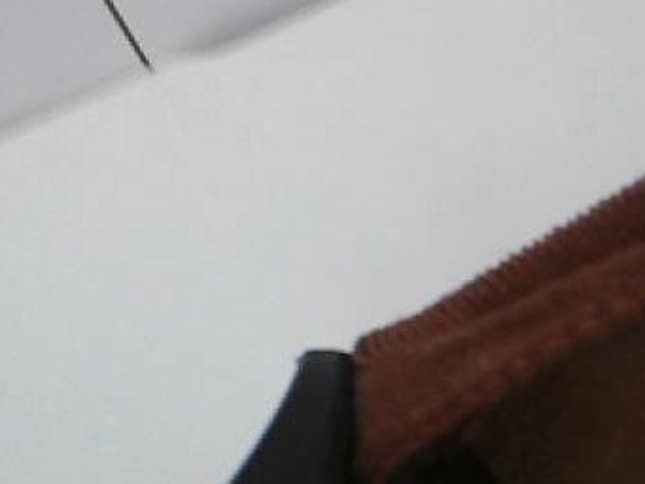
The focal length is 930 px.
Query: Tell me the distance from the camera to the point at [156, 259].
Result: about 0.685 metres
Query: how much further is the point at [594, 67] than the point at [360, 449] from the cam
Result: about 0.561 metres
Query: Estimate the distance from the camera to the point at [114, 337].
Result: about 0.649 metres
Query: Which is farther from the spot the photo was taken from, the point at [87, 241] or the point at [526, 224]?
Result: the point at [87, 241]
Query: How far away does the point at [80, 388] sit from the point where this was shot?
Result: about 0.629 metres
